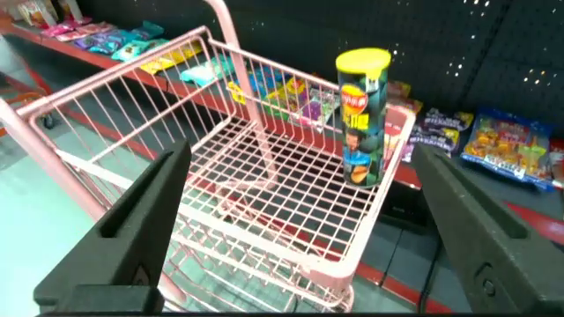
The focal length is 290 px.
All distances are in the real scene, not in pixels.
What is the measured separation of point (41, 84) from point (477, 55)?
8.090 feet

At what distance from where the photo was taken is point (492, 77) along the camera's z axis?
0.71 metres

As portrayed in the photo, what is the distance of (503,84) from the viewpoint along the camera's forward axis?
0.71 m

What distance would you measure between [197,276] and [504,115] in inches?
40.90

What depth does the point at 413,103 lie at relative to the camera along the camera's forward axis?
81.3cm

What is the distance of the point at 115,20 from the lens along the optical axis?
1.38 m

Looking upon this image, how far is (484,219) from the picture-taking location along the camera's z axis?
8.5 cm

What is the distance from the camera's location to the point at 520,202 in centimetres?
56.3

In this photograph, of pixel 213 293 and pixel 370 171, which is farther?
pixel 213 293

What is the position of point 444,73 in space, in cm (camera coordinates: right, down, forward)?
(43.1, -24.3, 76.6)

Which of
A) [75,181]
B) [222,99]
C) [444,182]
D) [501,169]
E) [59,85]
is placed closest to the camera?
[444,182]

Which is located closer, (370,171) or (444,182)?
(444,182)

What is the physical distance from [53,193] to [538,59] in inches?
74.95

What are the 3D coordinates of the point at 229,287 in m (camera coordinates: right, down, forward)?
(-0.183, 0.417, 0.969)

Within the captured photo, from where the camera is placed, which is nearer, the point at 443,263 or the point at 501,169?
the point at 501,169

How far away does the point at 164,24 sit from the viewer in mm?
1206

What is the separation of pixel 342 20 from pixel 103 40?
1.05 meters

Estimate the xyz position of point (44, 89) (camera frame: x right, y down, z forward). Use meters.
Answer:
(-1.577, -0.496, 1.871)

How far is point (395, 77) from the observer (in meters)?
0.83

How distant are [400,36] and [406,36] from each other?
1.6 cm

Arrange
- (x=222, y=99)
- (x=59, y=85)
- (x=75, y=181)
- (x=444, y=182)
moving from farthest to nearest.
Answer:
(x=59, y=85) → (x=222, y=99) → (x=75, y=181) → (x=444, y=182)

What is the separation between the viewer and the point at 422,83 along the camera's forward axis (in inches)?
31.84

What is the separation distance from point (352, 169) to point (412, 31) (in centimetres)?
50.9
